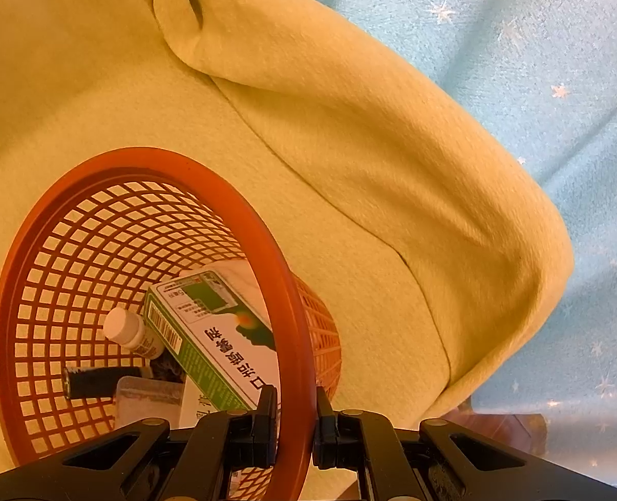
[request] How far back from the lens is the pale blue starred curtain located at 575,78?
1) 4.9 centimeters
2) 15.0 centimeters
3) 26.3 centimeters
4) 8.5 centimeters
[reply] 3)
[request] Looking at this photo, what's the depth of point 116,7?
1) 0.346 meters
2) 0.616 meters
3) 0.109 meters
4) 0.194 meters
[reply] 1)
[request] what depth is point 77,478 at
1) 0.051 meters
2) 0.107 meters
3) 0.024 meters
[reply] 1)
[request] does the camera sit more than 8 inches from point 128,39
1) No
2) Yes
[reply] 2)
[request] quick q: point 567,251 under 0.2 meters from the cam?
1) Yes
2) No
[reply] 2)
